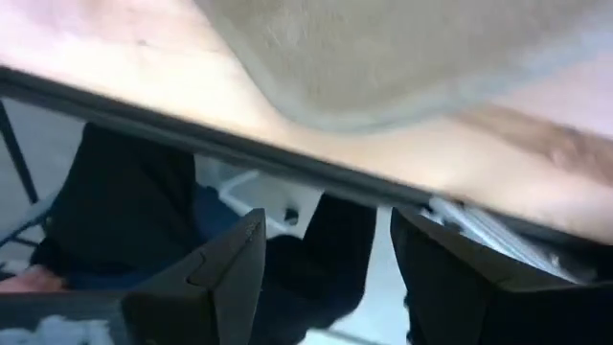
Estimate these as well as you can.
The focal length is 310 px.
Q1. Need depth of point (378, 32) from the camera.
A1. 13 cm.

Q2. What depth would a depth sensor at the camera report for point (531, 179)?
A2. 16 cm.

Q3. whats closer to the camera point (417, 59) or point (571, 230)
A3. Point (417, 59).

